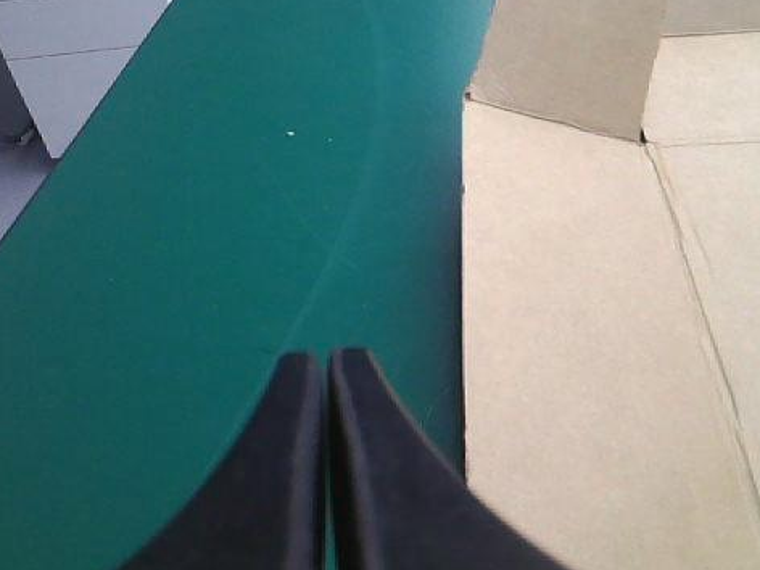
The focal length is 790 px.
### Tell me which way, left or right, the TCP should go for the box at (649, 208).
right

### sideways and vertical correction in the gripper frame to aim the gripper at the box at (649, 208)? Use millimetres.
right: 159, then down: 66

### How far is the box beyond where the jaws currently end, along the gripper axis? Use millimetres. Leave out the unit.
251

